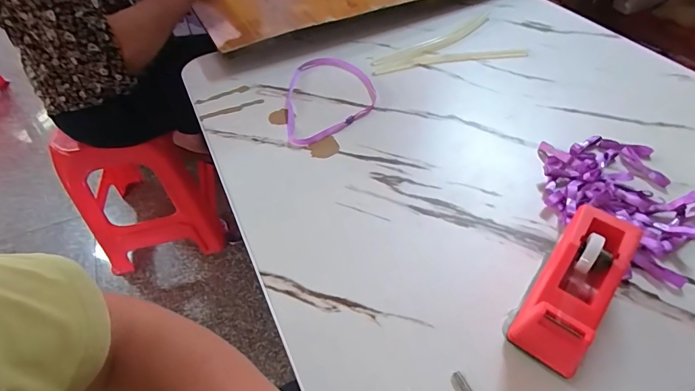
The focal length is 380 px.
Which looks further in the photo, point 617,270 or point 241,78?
point 241,78

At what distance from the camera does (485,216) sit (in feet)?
1.498

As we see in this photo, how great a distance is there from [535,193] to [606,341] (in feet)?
0.619

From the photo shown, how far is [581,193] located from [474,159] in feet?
0.457

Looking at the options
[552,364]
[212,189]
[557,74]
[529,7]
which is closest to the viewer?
[552,364]

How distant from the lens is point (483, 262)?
0.415 meters

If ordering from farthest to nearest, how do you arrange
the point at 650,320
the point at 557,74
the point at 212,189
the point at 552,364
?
the point at 212,189, the point at 557,74, the point at 650,320, the point at 552,364

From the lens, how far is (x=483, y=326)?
0.366m

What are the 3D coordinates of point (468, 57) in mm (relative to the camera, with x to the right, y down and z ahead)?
(233, -264, 704)

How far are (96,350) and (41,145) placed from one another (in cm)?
191.6

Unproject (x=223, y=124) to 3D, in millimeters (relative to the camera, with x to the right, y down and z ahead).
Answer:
(-194, -113, 600)

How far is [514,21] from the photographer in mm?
781

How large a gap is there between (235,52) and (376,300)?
1.729 feet

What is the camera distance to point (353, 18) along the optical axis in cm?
74.5

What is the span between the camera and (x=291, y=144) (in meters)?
0.557

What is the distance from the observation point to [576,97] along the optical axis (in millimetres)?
599

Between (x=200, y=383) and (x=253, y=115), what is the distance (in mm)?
429

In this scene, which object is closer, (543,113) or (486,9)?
(543,113)

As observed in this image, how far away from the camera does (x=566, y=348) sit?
308 mm

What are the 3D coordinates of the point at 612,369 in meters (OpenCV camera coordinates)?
(0.244, 0.159, 0.337)

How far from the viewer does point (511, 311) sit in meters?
0.375

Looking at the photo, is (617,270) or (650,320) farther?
(650,320)

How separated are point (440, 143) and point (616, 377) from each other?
0.344 meters
